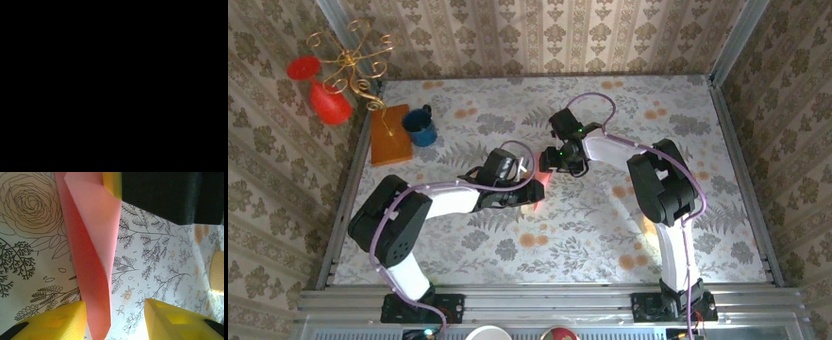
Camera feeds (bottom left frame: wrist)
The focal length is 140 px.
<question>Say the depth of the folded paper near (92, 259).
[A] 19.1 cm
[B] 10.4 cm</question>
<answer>[B] 10.4 cm</answer>
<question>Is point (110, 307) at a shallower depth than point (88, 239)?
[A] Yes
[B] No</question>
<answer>[B] No</answer>
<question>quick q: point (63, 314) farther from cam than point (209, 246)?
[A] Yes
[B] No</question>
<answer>[B] No</answer>
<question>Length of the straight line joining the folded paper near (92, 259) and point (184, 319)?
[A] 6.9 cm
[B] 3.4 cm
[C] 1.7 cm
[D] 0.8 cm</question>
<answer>[A] 6.9 cm</answer>
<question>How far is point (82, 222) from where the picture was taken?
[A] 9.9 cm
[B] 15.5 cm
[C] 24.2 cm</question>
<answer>[A] 9.9 cm</answer>
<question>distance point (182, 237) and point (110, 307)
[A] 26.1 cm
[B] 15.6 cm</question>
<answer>[B] 15.6 cm</answer>
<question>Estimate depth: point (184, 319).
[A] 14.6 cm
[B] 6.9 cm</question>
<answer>[B] 6.9 cm</answer>
